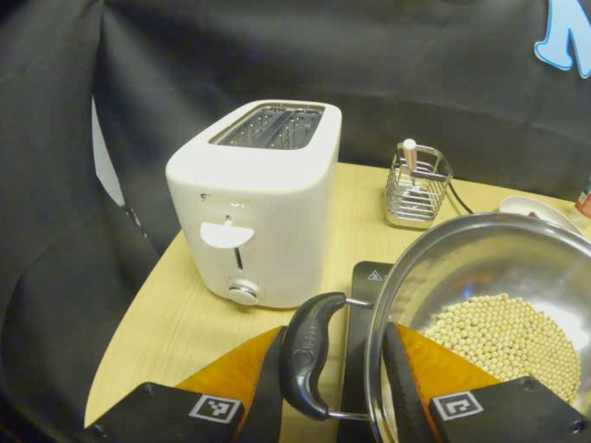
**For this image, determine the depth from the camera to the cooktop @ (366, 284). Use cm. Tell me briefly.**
About 24.7 centimeters.

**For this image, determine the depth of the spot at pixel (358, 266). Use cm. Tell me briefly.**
About 26.6 centimeters.

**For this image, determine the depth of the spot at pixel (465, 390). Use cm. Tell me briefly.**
About 6.5 centimeters.

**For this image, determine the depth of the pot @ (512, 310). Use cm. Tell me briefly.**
About 18.2 centimeters.

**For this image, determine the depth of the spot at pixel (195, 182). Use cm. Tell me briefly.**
About 17.2 centimeters.

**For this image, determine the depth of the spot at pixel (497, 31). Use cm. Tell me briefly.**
About 28.7 centimeters.

